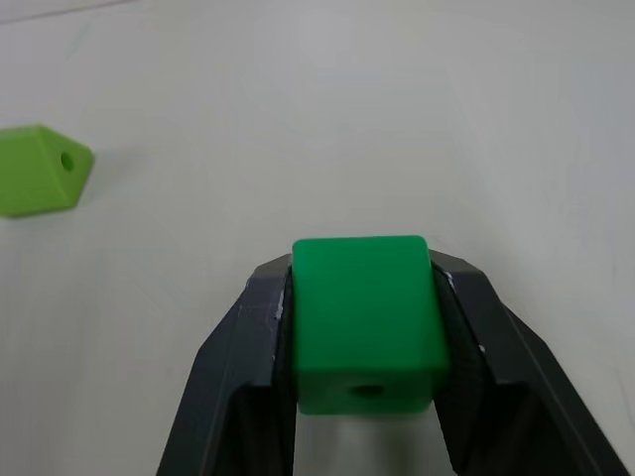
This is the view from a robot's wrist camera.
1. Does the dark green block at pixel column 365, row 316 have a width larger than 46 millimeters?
Nope.
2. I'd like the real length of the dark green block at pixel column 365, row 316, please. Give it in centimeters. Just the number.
3.8
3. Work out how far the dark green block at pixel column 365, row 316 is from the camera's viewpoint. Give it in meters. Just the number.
0.072
